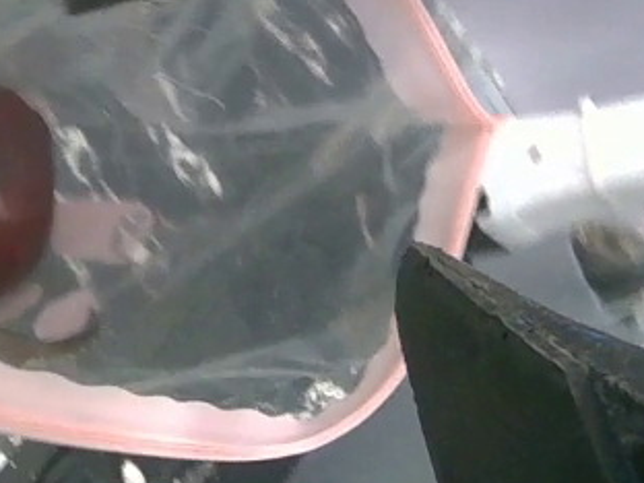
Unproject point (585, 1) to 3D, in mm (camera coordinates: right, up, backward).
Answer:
(210, 198, -767)

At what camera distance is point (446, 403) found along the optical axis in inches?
5.29

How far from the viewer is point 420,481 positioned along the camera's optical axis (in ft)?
2.208

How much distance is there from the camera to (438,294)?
5.38 inches

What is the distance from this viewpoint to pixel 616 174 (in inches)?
19.72

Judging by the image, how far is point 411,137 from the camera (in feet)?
0.800

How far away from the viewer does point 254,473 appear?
0.568 meters

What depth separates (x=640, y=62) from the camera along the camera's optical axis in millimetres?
786

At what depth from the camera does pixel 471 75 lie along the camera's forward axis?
836 mm

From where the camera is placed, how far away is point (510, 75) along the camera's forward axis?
2.791 ft
